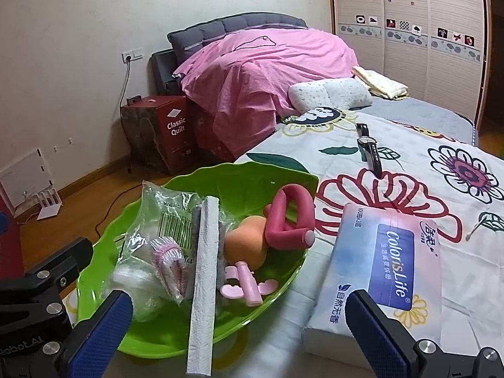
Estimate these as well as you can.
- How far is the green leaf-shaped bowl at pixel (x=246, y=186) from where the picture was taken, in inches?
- About 11.3 in
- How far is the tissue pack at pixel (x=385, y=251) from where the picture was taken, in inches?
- About 6.4 in
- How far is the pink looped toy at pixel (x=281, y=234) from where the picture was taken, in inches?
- About 7.8 in
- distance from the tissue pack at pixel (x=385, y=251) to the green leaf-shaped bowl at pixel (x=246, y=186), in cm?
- About 16.7 cm
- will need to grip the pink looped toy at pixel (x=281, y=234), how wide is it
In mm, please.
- About 41 mm
